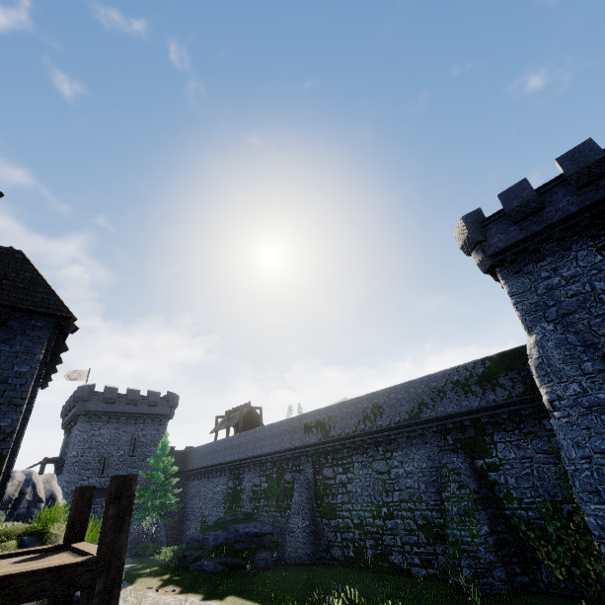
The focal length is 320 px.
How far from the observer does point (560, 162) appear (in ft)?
47.3

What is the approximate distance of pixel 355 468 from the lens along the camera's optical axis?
23.0 m

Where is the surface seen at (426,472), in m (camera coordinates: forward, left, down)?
(19.18, -7.48, 10.25)

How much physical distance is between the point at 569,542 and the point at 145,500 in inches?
1293

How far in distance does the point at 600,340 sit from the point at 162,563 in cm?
3238

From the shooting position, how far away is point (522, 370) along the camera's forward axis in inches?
648

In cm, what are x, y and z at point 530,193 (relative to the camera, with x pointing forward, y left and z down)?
(1502, -1073, -510)

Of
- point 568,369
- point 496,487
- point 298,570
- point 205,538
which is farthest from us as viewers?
point 205,538

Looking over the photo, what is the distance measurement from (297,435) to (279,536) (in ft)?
27.3

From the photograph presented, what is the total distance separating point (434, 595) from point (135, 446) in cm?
3517

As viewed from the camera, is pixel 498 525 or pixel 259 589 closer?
pixel 498 525

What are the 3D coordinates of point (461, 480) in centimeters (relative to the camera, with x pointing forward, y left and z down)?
(1683, -837, 939)

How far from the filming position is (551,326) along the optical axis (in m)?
13.8

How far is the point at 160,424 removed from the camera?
4057 cm

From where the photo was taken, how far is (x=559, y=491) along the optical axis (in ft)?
47.9

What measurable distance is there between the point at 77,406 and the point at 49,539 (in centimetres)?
3496

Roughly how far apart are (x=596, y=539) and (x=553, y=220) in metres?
12.5

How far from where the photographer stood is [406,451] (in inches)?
806

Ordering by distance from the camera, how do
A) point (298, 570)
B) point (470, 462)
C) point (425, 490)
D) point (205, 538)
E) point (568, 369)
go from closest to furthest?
point (568, 369), point (470, 462), point (425, 490), point (298, 570), point (205, 538)

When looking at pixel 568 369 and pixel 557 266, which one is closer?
pixel 568 369

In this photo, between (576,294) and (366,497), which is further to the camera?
(366,497)

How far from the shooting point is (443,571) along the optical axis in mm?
15750

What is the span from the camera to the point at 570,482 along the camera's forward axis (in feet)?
40.9
